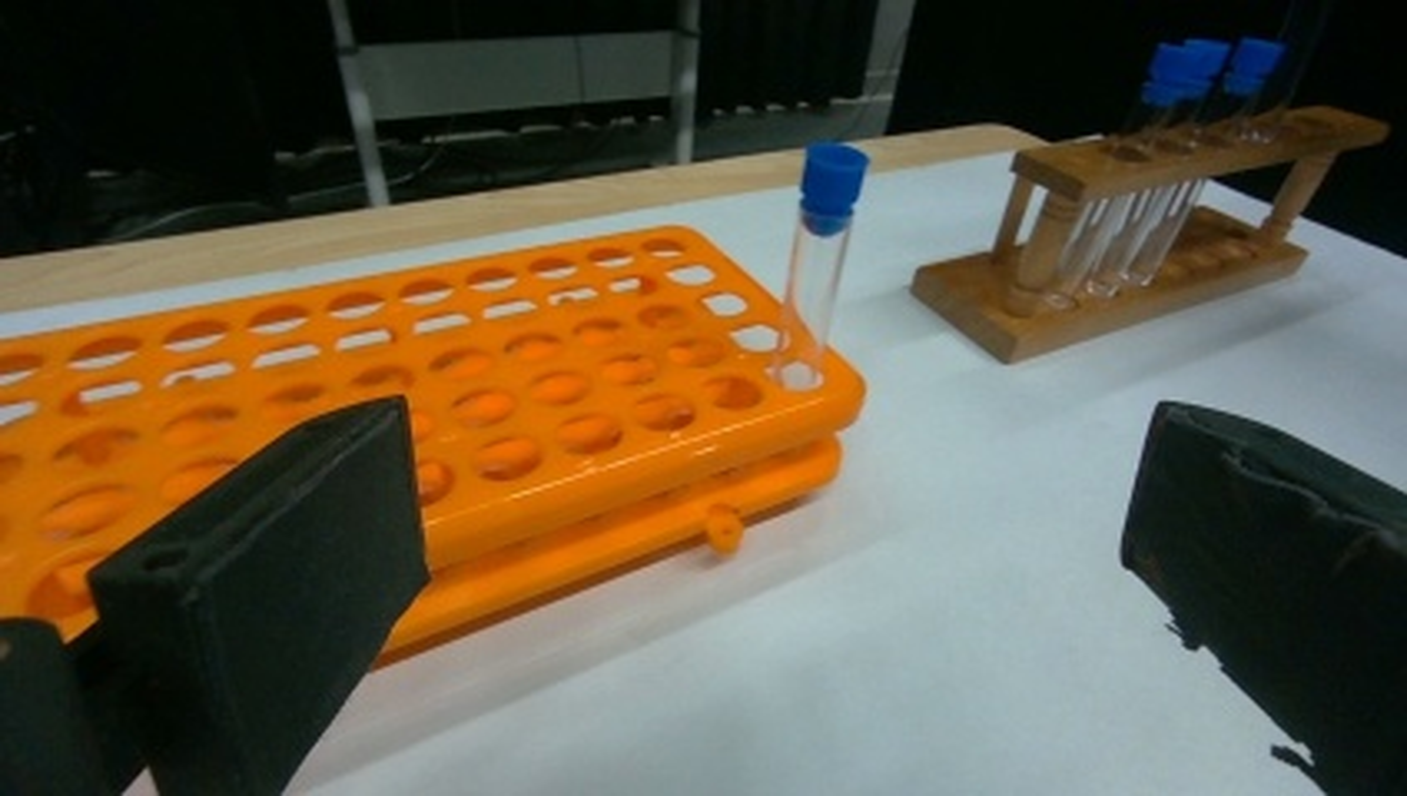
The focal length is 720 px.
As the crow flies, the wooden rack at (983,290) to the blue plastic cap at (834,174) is 19 cm.
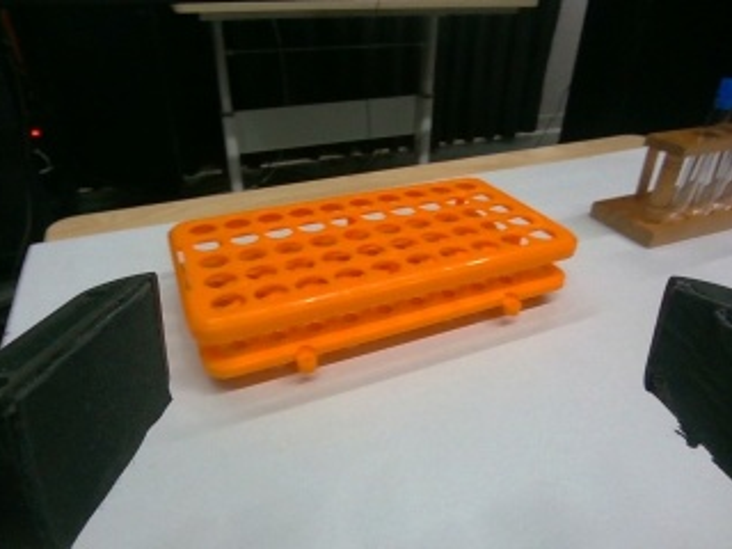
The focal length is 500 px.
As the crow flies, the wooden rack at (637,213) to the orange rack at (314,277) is 31 cm.
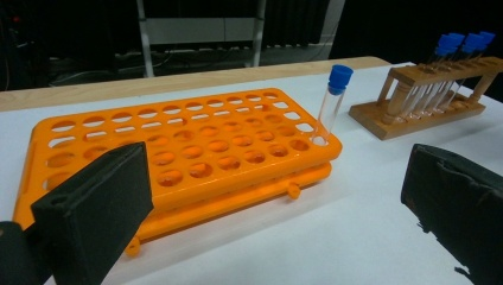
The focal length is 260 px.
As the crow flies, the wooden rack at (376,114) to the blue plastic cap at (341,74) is 20 cm.
